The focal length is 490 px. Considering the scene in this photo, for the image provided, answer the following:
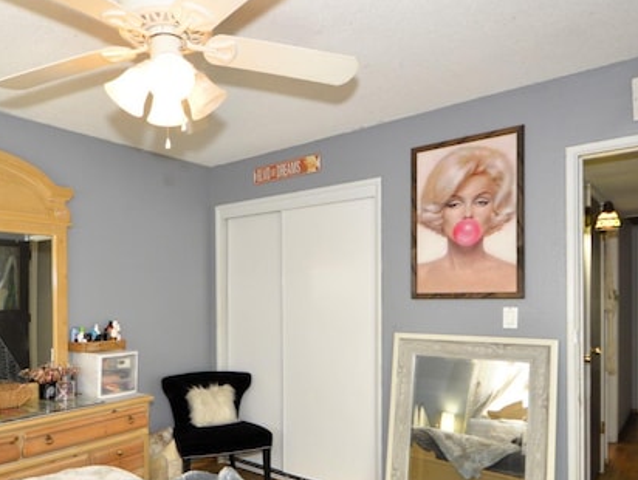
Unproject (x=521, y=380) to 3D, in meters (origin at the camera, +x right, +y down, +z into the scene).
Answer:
(1.05, 0.74, 2.55)

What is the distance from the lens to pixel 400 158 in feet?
10.4

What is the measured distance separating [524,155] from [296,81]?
49.6 inches

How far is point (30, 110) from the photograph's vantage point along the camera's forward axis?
2.86 m

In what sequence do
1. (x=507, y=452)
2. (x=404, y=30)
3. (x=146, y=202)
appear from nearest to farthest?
(x=404, y=30) < (x=507, y=452) < (x=146, y=202)

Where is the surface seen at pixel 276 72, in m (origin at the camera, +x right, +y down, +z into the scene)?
(-0.15, -0.56, 1.71)

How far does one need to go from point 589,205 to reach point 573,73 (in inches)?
45.1

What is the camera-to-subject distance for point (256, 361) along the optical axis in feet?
12.4

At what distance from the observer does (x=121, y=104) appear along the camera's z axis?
5.31 feet

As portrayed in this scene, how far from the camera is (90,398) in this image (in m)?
2.81

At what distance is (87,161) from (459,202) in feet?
7.93

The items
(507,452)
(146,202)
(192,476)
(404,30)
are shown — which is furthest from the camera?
(146,202)

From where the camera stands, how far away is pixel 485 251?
2.78 meters

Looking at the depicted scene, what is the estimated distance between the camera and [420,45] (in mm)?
2265

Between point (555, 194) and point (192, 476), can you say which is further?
point (555, 194)

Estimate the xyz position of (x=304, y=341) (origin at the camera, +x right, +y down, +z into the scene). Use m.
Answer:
(-0.11, 0.75, 3.53)

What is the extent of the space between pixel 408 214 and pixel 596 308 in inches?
72.0

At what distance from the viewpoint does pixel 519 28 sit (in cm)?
215

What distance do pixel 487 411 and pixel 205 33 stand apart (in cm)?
227

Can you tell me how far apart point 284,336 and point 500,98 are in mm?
2124

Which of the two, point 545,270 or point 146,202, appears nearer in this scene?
point 545,270

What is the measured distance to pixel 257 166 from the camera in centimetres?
386

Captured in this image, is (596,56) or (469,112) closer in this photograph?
(596,56)
